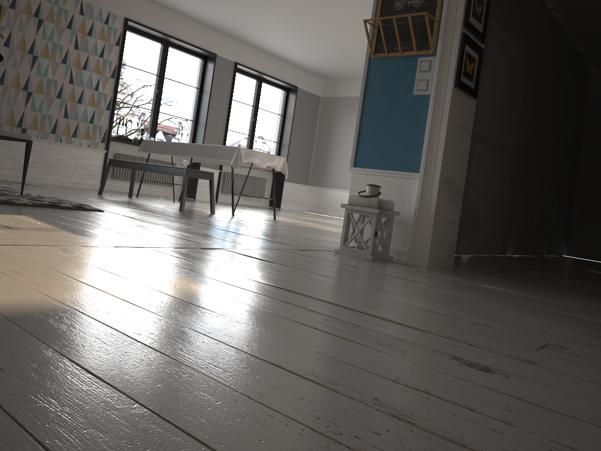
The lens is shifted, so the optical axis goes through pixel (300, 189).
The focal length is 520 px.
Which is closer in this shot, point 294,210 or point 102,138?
point 102,138

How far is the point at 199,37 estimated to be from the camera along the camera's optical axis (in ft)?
29.4

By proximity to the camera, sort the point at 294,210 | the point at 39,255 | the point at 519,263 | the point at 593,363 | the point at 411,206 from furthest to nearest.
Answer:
the point at 294,210 > the point at 519,263 > the point at 411,206 > the point at 39,255 > the point at 593,363

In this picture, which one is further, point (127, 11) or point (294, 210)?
point (294, 210)

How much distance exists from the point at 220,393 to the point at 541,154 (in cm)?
665

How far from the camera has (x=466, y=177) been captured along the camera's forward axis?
481 centimetres

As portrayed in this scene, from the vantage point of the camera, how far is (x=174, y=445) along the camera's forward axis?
65cm

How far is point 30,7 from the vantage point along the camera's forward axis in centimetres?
680

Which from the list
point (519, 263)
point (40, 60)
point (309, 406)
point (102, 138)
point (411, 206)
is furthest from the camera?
point (102, 138)

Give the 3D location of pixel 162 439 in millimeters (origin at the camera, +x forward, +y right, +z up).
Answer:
(662, -175, -318)

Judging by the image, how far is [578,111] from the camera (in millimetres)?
7923

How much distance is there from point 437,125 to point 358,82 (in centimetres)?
799

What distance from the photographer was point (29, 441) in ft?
2.01

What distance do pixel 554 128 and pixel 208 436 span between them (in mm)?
7305

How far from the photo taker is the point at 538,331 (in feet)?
5.66

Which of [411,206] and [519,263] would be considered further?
[519,263]

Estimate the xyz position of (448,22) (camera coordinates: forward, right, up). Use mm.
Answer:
(3400, 970, 1095)

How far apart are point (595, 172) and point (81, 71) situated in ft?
26.0

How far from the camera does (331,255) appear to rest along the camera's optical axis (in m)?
3.22

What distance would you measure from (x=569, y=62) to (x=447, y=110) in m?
4.88

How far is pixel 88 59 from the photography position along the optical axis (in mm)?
7472

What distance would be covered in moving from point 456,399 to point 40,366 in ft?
2.39

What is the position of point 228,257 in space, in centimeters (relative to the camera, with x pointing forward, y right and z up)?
(244, -34, -32)
